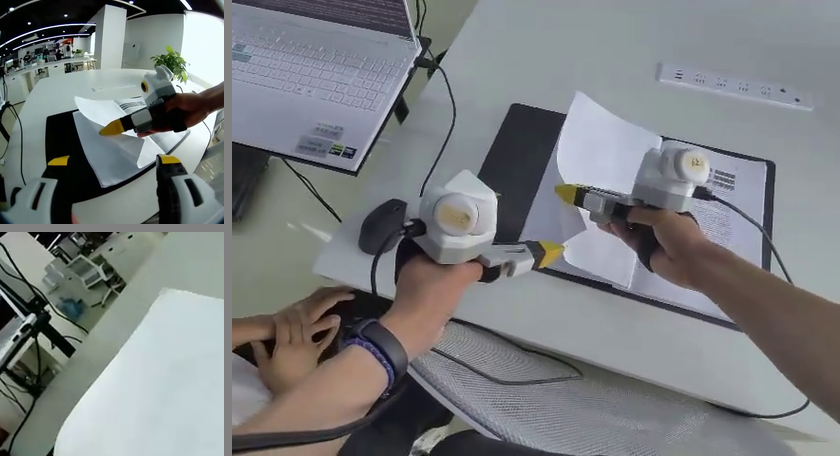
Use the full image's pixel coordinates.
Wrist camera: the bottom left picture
Quick one: depth of the spot at pixel column 104, row 279 (m)? Roughly is fine. Number only.

3.0

Along the viewing direction, how far away is the spot at pixel column 39, row 274 (m)? Roughly is fine. Number only.

4.1

For the sheet at column 200, row 434 and the spot at pixel column 121, row 247, whose distance to the camera is larger?

spot at pixel column 121, row 247

